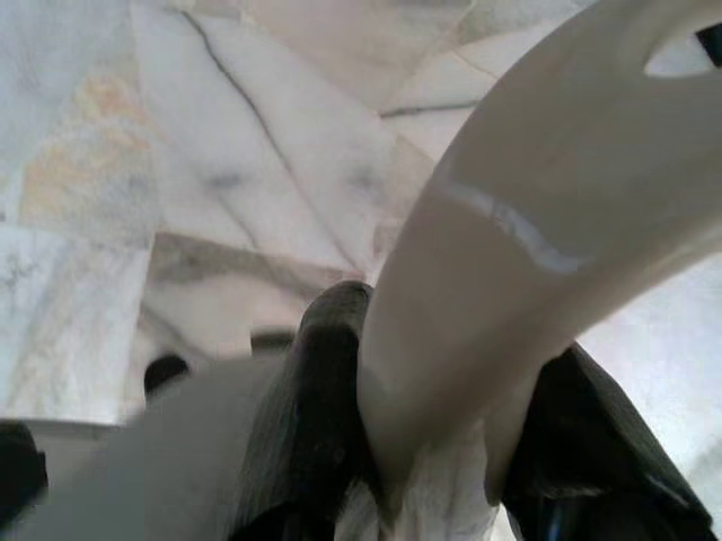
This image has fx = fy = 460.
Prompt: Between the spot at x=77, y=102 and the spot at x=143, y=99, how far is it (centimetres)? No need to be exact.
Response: approximately 10 cm

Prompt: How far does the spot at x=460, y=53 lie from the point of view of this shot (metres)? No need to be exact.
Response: approximately 0.64 m

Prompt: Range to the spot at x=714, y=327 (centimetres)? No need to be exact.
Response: approximately 62 cm

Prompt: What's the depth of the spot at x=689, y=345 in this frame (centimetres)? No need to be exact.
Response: approximately 62 cm

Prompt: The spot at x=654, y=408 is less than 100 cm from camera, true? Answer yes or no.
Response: yes

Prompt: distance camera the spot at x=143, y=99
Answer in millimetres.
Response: approximately 660 mm

